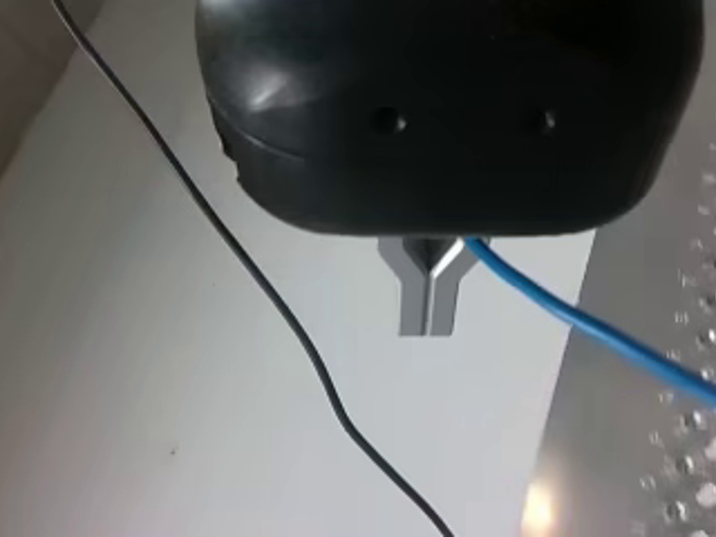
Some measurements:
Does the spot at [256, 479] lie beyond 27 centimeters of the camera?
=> Yes.
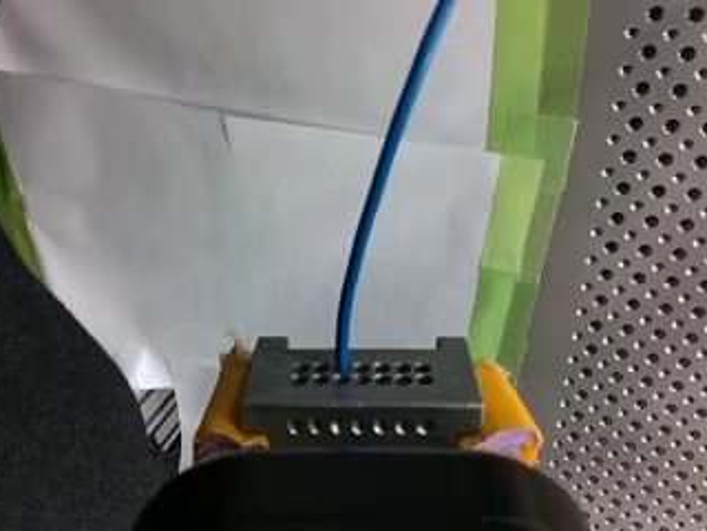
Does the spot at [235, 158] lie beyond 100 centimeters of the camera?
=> No.
